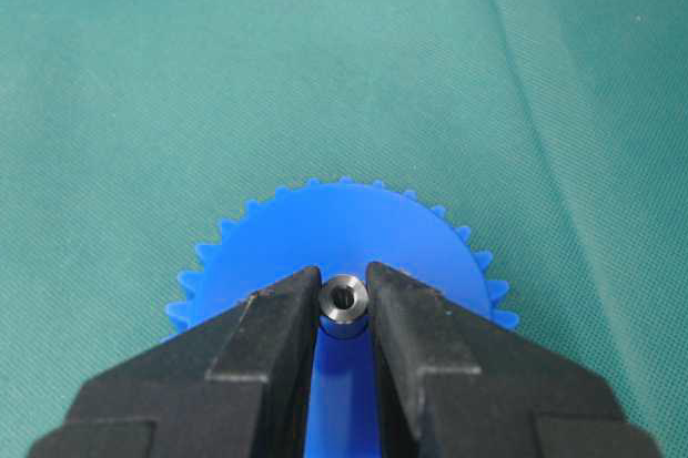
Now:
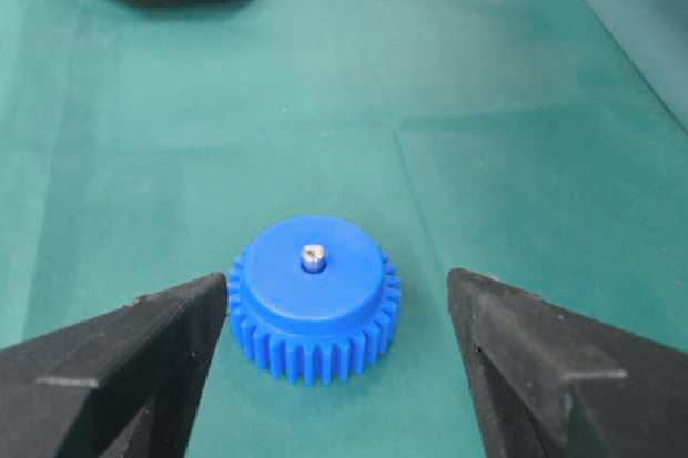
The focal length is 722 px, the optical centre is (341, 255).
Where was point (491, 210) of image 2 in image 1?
[623, 120]
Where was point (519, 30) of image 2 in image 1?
out of view
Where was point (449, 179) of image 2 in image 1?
[539, 51]
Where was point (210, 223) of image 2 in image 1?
[85, 164]
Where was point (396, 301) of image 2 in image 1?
hidden
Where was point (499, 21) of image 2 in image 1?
out of view
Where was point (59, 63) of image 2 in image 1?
out of view
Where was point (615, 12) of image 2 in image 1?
out of view
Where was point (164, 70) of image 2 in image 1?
out of view
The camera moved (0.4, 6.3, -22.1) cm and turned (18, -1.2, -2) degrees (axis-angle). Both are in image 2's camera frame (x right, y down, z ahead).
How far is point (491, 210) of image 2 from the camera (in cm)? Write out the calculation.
Match in image 1: (623, 120)
Lens distortion: small
Corrected for the turn = (623, 120) rotated by (-18, 1.2, 2) degrees = (639, 359)
Parallax in y = 359 − 210 = 149 px
Pixels from centre = 359 − 255 = 104 px
Depth = (focal length × move down − pixels from centre × move ahead) ÷ parallax = (722 × 6.3 − 104 × (-22.1)) ÷ 149 = (4548.6 − (-2298.4)) ÷ 149 = 6847 ÷ 149 = 46.0 cm
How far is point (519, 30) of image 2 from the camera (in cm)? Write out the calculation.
Match in image 1: out of view, so can't triangulate
Estimated depth ≈ 60.3 cm
